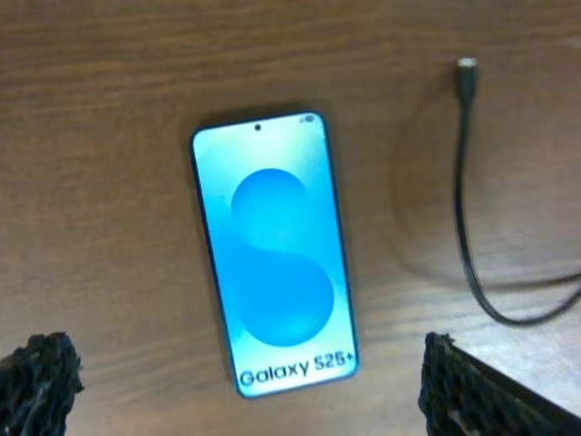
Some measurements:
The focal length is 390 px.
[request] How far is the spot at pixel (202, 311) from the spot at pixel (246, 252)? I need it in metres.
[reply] ~0.045 m
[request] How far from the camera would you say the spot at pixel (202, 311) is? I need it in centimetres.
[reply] ~22.6 cm
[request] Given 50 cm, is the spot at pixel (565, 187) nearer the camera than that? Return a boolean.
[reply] True
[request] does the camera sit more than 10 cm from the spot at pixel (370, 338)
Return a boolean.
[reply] True
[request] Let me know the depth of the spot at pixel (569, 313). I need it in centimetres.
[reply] ~27.7 cm
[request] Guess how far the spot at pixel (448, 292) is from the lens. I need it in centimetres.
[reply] ~25.6 cm
